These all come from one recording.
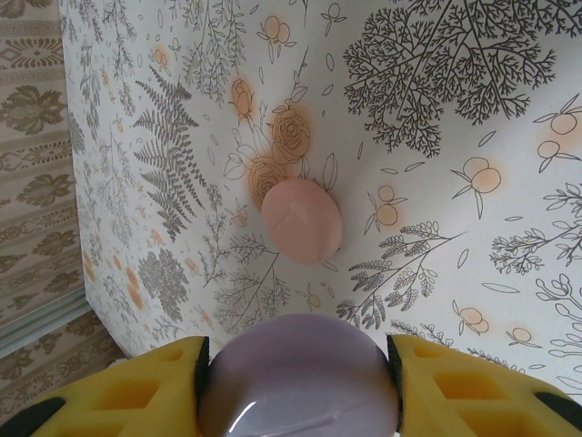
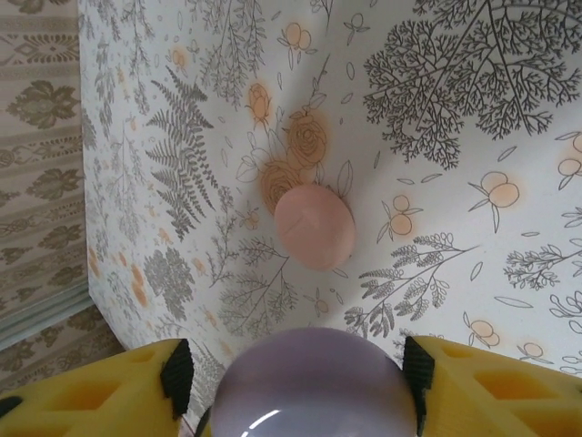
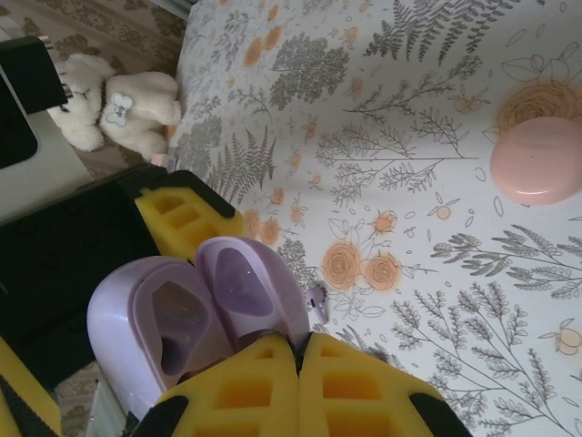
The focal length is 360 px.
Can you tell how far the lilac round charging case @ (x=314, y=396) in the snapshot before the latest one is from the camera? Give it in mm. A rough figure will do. Its depth is about 74 mm.
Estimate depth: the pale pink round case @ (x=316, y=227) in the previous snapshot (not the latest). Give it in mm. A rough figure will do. Around 183 mm.
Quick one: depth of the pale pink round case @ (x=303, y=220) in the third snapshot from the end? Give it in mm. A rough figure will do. It's 181 mm away.
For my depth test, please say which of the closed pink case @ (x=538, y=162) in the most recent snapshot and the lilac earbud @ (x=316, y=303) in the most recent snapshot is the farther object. The lilac earbud sits farther back.
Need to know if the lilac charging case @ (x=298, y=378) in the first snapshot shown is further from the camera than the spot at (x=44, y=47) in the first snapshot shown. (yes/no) no
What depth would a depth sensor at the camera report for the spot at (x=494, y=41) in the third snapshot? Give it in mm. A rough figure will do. The spot at (x=494, y=41) in the third snapshot sits about 239 mm away.
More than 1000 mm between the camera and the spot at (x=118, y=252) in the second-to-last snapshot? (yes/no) no
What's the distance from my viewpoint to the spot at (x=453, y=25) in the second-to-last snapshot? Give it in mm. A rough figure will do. It's about 128 mm away.
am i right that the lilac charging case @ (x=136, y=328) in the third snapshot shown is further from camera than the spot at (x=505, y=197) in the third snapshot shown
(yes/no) no
